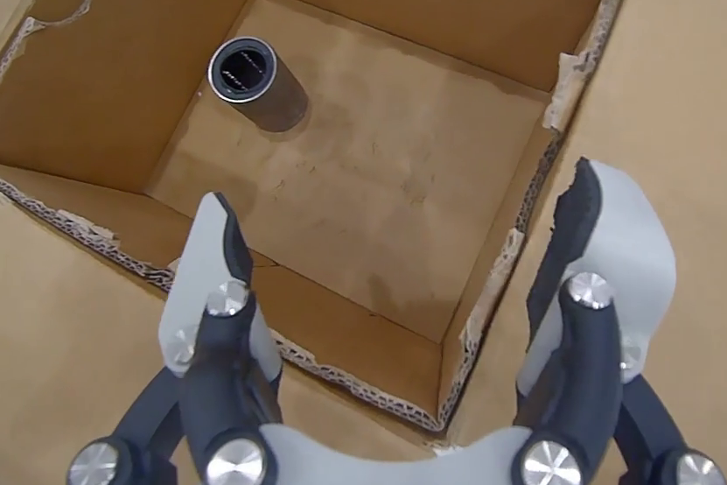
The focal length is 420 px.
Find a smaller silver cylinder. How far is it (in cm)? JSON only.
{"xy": [269, 109], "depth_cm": 31.2}
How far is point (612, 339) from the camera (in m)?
0.073
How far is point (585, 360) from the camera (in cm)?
7.0
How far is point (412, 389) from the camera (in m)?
0.190
